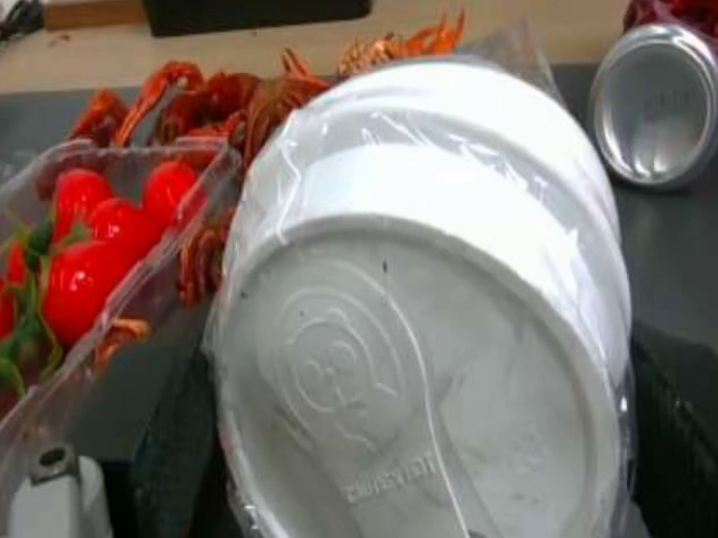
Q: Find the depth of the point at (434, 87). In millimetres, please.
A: ~108 mm
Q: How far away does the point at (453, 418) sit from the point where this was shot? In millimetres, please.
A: ~95 mm
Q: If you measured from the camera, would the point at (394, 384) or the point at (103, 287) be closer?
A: the point at (394, 384)
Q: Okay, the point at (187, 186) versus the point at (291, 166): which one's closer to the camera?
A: the point at (291, 166)
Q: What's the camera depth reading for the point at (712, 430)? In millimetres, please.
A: ~88 mm
